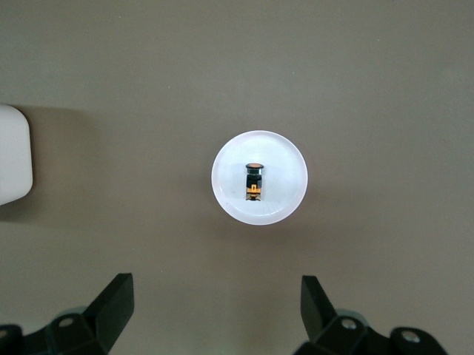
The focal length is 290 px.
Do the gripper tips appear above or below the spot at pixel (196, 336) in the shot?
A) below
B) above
B

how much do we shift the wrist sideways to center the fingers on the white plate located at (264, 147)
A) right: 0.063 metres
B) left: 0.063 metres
A

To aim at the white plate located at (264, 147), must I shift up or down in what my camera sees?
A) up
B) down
A

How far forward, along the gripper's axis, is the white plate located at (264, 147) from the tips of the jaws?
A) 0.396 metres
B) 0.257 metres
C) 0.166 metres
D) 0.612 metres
A

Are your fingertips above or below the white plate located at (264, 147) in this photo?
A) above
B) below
B

